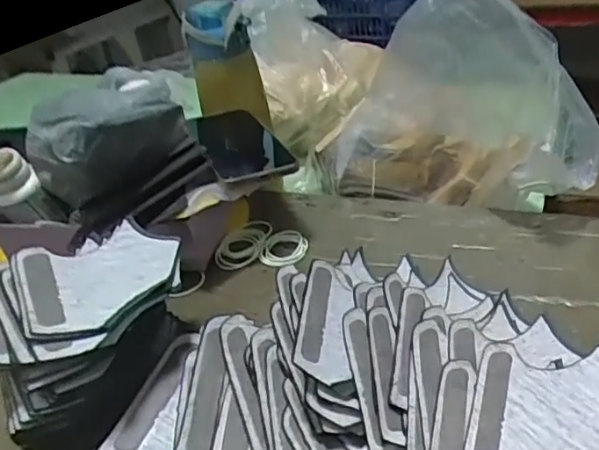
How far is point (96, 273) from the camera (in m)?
0.39
